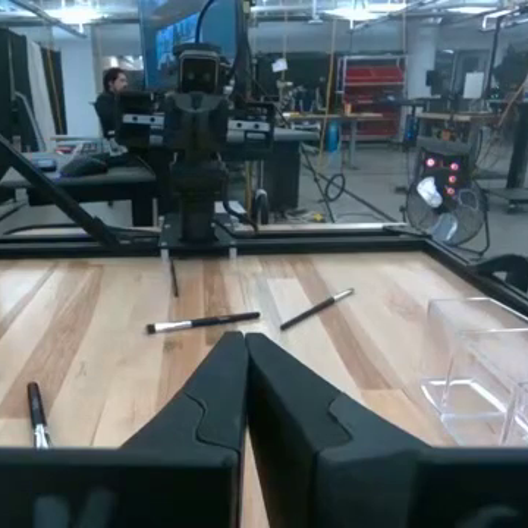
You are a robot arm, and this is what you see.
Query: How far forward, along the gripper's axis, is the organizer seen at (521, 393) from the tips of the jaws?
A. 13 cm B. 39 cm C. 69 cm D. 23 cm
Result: D.
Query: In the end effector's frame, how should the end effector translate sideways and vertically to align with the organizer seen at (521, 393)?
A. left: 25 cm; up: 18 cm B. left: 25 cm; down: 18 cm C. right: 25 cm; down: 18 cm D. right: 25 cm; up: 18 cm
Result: C.
